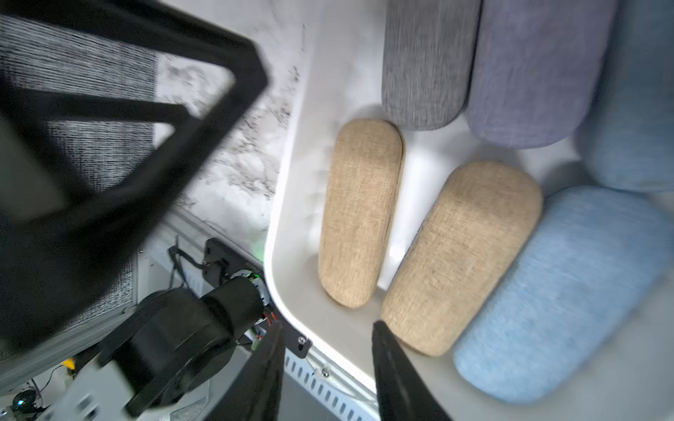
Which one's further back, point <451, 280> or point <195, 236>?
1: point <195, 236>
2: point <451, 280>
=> 1
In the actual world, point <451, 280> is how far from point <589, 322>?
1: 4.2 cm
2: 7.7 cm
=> 2
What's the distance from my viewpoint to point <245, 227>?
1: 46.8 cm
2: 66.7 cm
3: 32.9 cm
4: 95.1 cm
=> 3
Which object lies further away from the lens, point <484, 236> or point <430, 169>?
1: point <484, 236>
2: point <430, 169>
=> 2
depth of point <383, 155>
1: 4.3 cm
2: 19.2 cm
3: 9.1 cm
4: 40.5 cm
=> 2
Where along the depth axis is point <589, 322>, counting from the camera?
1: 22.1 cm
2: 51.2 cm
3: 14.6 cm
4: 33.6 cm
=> 3
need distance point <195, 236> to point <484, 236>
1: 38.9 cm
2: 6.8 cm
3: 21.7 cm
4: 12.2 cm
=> 1
